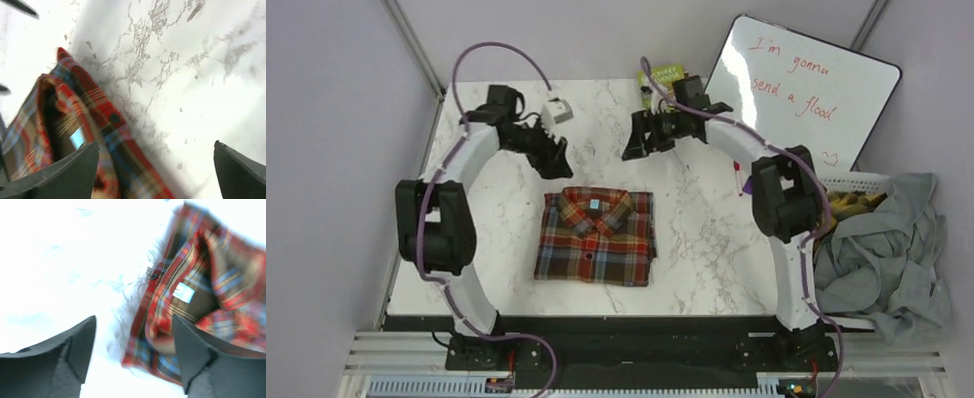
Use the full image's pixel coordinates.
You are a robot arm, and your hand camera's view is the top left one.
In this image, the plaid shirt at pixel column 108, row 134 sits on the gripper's left.
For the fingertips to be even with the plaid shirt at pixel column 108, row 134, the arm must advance 6.2 cm.
